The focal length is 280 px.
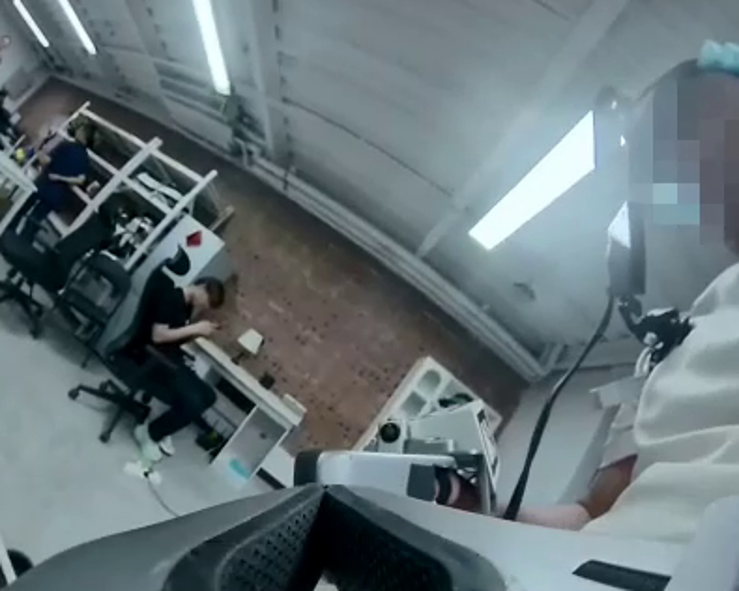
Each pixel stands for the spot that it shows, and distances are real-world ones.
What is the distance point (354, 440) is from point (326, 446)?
26.9cm

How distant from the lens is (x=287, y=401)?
2.245m

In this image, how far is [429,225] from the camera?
2598 millimetres

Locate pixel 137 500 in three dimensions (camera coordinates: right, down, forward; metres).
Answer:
(-1.060, 0.927, 0.805)

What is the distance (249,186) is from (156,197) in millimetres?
1031

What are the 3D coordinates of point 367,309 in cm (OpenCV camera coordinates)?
(-1.5, 13.2, 273.6)

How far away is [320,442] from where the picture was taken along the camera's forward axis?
7.587 feet

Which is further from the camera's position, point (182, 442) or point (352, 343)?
point (352, 343)

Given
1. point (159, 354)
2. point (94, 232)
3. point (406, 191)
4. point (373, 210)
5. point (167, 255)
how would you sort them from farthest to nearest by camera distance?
1. point (373, 210)
2. point (406, 191)
3. point (167, 255)
4. point (94, 232)
5. point (159, 354)

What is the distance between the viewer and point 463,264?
107.14 inches

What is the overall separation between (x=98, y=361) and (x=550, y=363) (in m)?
3.964

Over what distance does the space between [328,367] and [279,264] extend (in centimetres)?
111.3

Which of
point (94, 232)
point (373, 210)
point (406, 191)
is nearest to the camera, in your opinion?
point (94, 232)

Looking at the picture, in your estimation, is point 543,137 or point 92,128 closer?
point 543,137

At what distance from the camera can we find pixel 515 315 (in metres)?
2.766

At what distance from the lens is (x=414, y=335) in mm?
2760

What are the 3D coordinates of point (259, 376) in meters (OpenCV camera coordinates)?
(-1.001, 0.731, 2.357)

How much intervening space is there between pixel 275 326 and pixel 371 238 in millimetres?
1197

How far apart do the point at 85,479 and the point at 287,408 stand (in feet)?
4.872

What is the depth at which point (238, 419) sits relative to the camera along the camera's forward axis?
2.084m

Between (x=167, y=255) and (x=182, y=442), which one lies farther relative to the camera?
(x=167, y=255)

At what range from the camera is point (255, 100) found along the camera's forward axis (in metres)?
2.401

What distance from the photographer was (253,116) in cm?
260.3
